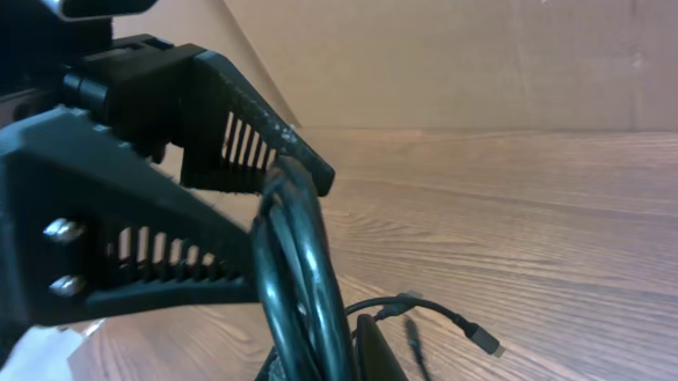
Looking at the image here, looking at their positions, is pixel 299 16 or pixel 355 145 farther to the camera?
pixel 355 145

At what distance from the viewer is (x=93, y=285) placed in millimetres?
107

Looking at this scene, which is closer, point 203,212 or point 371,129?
point 203,212

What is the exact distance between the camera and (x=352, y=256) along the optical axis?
0.643 m

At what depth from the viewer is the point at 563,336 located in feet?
1.315

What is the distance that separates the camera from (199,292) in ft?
0.357

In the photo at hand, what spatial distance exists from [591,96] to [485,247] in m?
0.283

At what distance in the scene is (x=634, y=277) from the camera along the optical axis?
40.9 centimetres

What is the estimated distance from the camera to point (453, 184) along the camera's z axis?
2.137 ft

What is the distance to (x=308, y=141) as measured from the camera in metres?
1.047

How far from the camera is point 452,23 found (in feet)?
2.009

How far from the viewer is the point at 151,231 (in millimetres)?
95

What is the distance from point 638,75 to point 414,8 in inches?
13.59

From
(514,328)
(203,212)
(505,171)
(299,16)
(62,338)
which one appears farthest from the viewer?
(62,338)

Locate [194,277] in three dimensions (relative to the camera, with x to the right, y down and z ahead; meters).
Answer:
(-0.042, 0.025, 0.108)

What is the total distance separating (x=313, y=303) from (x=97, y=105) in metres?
0.100

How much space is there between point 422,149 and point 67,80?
0.701 meters

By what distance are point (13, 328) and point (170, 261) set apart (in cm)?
4.9

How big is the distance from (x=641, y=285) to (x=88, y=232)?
0.506 m

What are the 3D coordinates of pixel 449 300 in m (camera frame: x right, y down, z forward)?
(0.147, 0.147, 0.498)

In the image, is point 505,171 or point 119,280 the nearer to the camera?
point 119,280

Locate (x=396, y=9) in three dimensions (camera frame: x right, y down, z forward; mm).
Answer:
(102, -317, 657)

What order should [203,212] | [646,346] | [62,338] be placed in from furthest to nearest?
1. [62,338]
2. [646,346]
3. [203,212]
